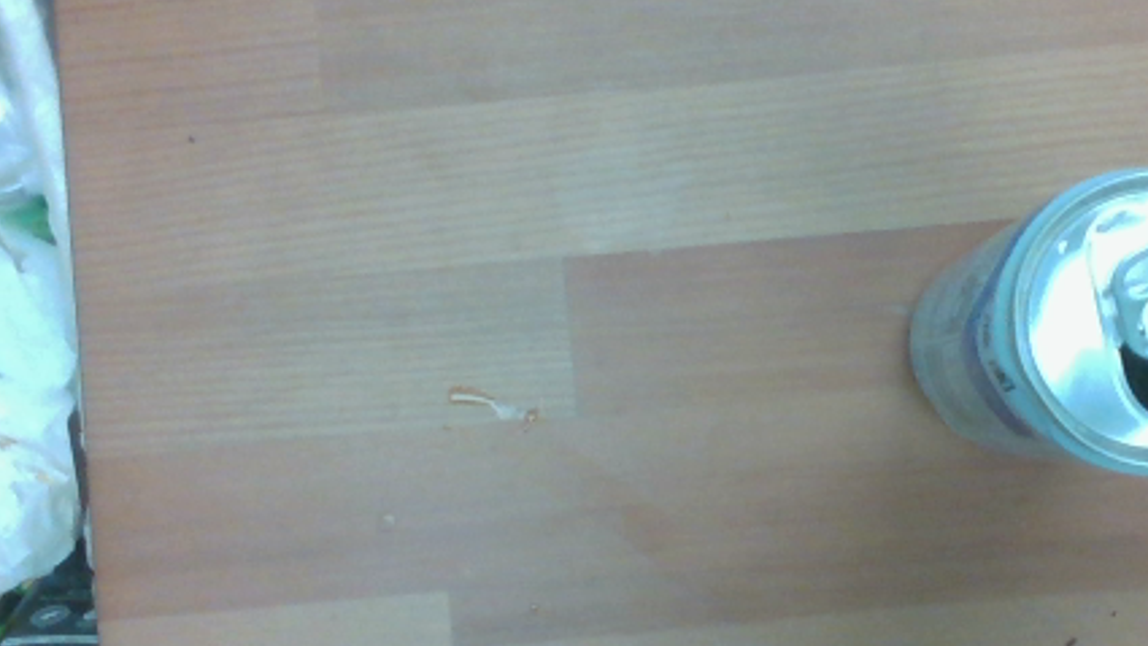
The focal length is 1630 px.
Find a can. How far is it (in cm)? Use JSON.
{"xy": [1127, 328], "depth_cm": 29.2}
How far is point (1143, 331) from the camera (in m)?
0.29
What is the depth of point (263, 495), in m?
0.43
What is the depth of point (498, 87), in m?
0.43
